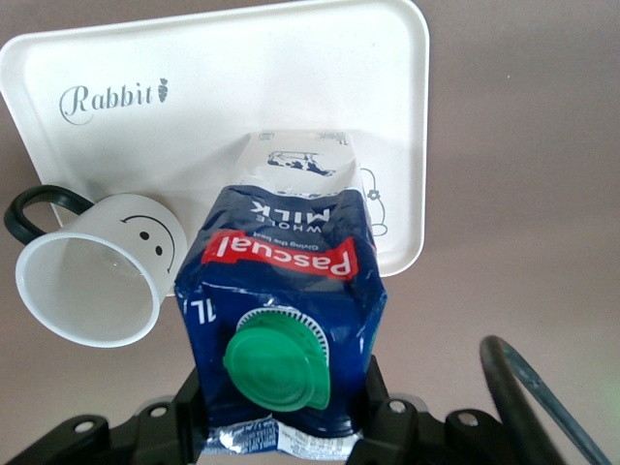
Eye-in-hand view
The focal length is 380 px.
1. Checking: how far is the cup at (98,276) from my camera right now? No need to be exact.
30 cm
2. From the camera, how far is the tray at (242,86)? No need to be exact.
27 cm
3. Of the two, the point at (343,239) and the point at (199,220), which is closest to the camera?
the point at (343,239)
